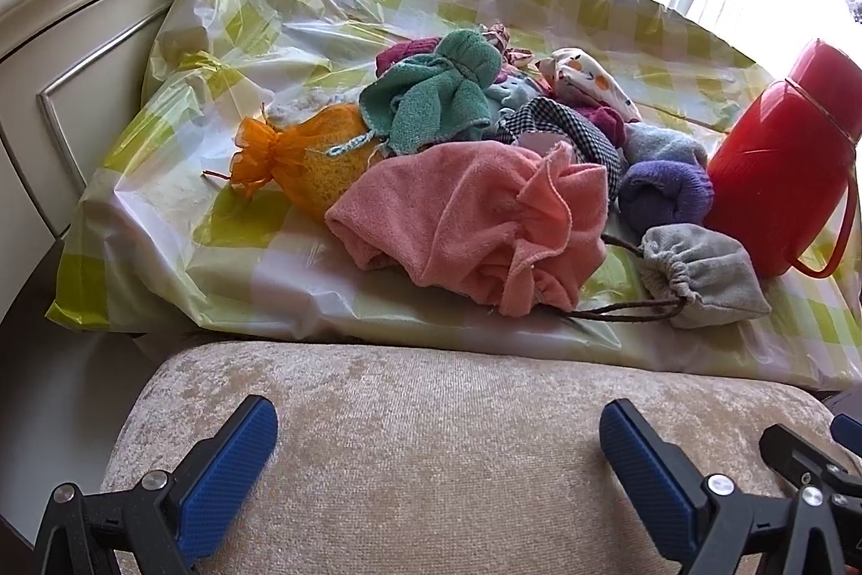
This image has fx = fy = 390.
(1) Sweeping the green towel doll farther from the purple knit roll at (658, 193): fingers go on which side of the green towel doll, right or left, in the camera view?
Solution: Right.
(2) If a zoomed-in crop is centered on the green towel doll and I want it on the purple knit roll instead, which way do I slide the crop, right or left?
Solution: Right.
